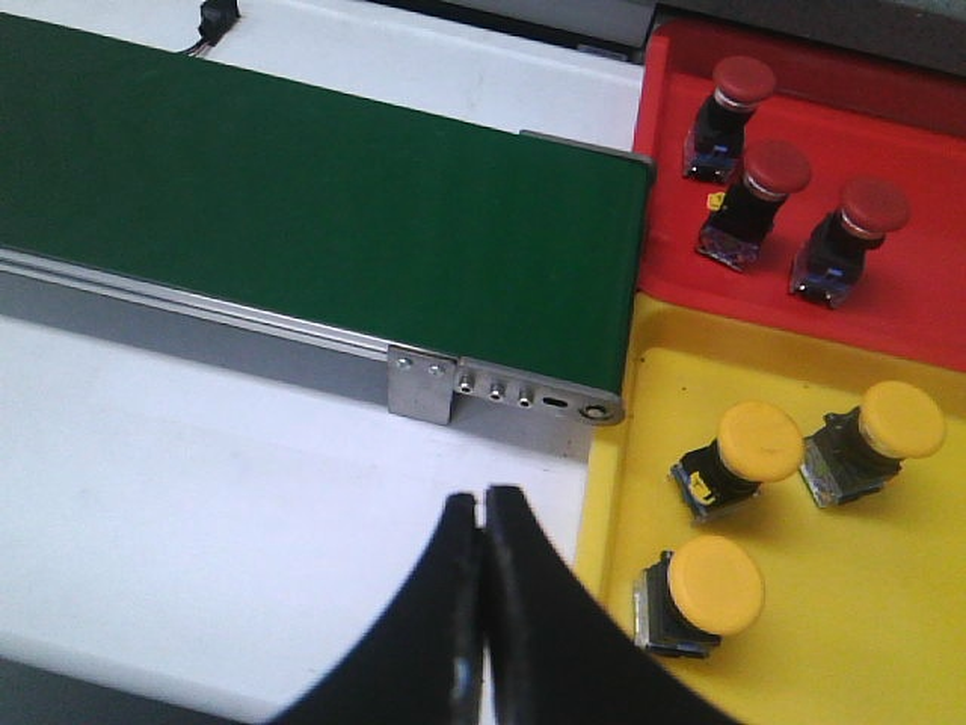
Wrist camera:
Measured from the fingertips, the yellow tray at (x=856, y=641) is 320 mm away.
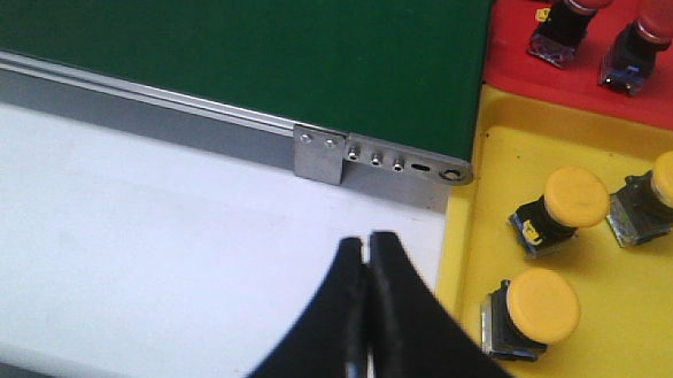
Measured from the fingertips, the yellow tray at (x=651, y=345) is 322 mm away.
